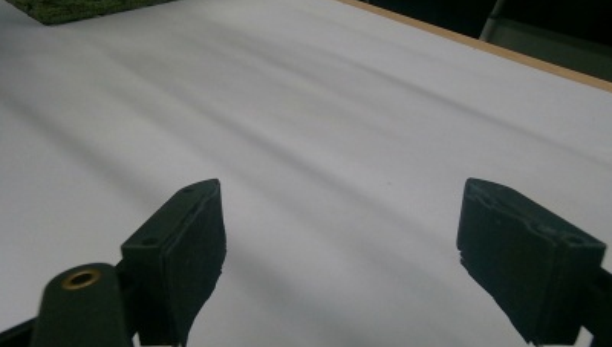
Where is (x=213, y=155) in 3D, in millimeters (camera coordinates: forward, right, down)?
(225, -62, -12)

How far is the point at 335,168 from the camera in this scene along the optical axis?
0.745 ft

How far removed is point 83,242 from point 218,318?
8.2 cm

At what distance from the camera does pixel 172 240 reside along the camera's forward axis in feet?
0.219

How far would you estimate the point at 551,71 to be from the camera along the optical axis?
0.421 meters

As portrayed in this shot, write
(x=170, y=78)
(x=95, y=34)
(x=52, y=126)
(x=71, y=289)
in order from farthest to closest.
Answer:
(x=95, y=34) → (x=170, y=78) → (x=52, y=126) → (x=71, y=289)

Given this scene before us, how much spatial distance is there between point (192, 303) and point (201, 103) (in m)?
0.219

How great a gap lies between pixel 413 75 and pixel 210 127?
21.8 centimetres

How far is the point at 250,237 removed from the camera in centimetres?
18.1

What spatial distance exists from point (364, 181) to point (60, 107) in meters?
0.227

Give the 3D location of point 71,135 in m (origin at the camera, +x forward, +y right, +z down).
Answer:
(0.226, -0.158, -0.026)

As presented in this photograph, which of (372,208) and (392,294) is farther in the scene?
(372,208)

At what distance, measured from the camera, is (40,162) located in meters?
0.205

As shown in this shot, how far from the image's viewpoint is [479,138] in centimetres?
27.3

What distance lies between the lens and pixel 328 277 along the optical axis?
0.168 meters

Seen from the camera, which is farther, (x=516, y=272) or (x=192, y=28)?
(x=192, y=28)

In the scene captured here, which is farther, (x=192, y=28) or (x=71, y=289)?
(x=192, y=28)

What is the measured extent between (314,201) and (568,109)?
11.74 inches

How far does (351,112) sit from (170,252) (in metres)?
0.234

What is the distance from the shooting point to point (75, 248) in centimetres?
16.7

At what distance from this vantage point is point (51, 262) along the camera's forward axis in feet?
0.526

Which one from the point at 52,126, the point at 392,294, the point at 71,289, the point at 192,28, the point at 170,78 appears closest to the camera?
the point at 71,289

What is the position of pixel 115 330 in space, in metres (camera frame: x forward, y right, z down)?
(0.050, -0.029, 0.024)
